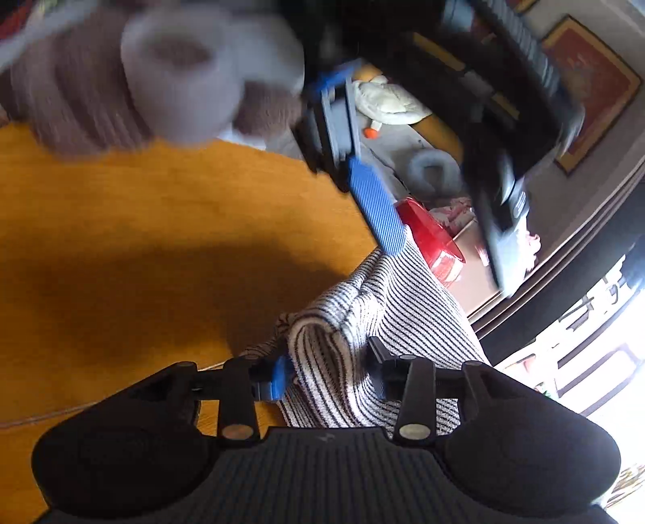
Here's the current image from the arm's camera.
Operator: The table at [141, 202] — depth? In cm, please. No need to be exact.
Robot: 19cm
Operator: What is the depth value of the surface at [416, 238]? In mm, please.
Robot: 685mm
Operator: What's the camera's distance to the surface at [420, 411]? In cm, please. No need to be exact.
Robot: 6cm
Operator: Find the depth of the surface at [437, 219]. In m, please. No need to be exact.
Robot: 1.04m
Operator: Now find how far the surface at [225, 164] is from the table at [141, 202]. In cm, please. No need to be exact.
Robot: 13cm
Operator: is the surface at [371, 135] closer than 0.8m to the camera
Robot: nope
